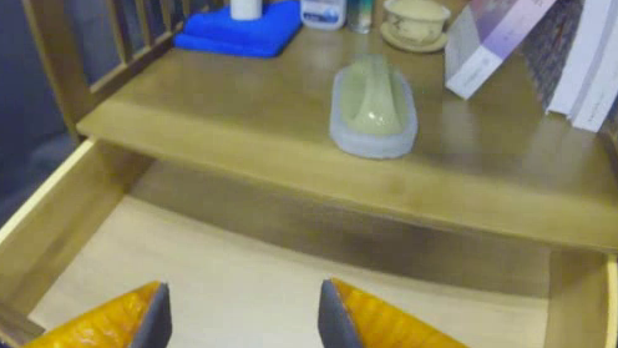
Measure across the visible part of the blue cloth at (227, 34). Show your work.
Physical size ≈ 16.4 cm
Edge pixels: (174, 41), (300, 25)
Size in the image = √((300 - 174)² + (41 - 25)²) = 127 px
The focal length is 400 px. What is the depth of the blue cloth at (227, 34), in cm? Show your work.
Depth = focal length × physical size / size in the image = 400 × 16.4 / 127 = 51.7 cm
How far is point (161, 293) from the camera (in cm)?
13.2
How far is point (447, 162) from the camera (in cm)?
30.4
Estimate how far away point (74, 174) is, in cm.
36.2
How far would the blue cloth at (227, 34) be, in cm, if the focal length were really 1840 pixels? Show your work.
Depth = focal length × physical size / size in the image = 1840 × 16.4 / 127 = 237.6 cm
